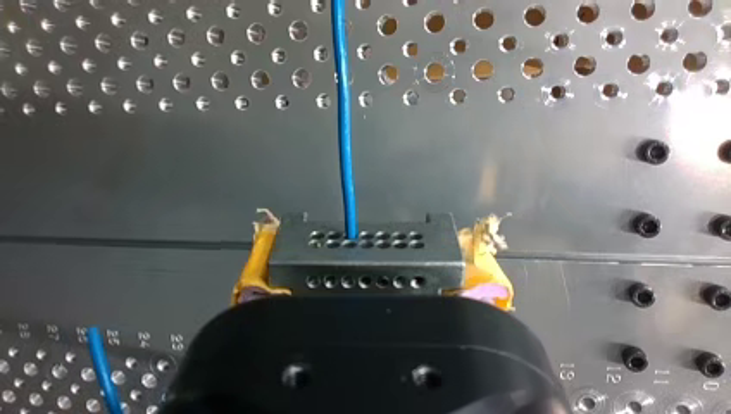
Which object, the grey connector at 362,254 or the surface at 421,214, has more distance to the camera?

The surface at 421,214 is more distant.

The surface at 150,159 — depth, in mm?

Roughly 264 mm.

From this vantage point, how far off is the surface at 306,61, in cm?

I'd say 23.6 cm.

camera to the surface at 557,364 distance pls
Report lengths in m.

The camera is 0.242 m from the surface at 557,364.

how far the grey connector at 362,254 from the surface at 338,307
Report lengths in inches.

About 1.3 in, straight-line.

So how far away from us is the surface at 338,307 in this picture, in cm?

The camera is 8.5 cm from the surface at 338,307.

